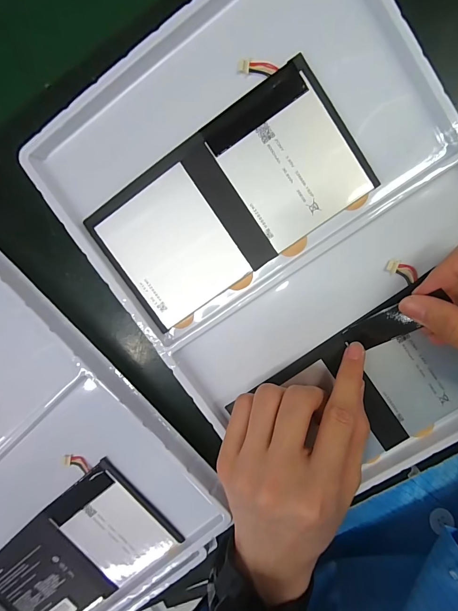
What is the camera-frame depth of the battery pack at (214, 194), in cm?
20.8
